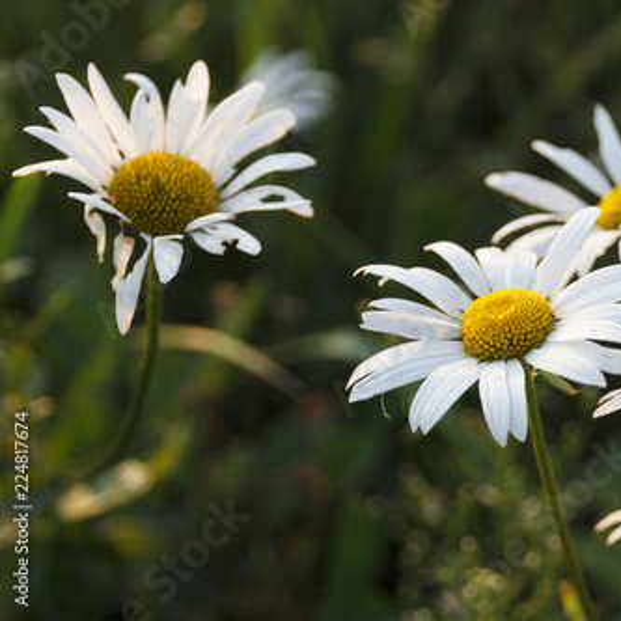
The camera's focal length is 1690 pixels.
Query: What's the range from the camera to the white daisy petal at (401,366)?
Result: approximately 24.3 centimetres
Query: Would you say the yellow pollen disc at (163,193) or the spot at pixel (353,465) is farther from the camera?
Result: the spot at pixel (353,465)
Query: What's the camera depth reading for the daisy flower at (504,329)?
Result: approximately 24.8 centimetres
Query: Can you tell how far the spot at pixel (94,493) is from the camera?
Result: approximately 38.6 centimetres
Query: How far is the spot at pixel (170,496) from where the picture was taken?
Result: approximately 42.9 centimetres
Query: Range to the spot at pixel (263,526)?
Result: approximately 41.8 centimetres
